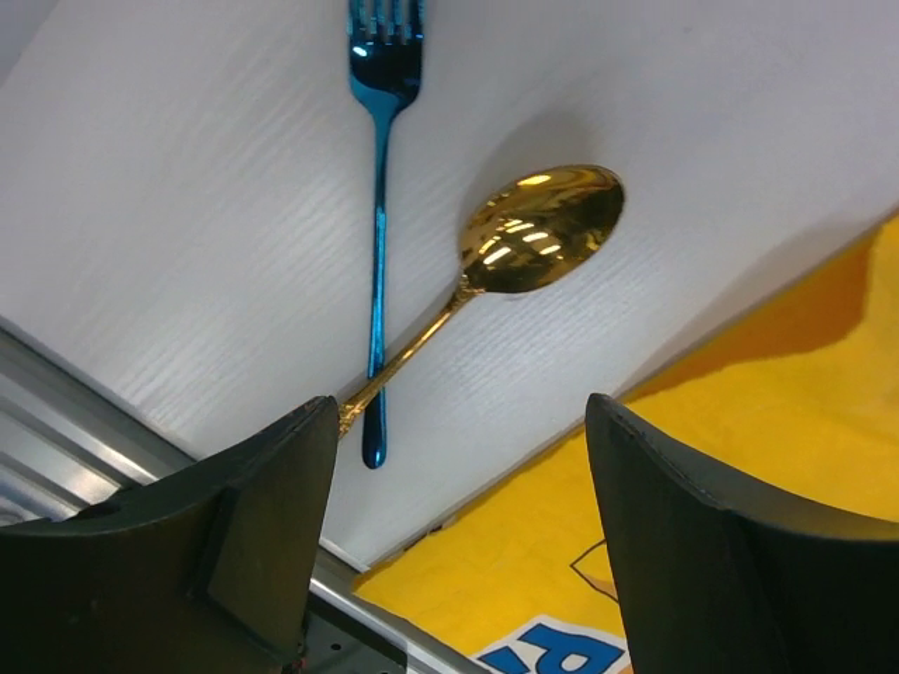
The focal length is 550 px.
- To crop this photo so the gold spoon located at (548, 221) is cut out but the fork located at (385, 42) stays in, which side should be trimmed: right or left?
- Right.
- With y pointing up, when moving the mouse from the gold spoon located at (548, 221) to the fork located at (385, 42), is the vertical offset positive or negative?
- Positive.
- Seen from the camera, which direction should I sweep my arm to get from the fork located at (385, 42) over to the gold spoon located at (548, 221): left or right?
- Right.
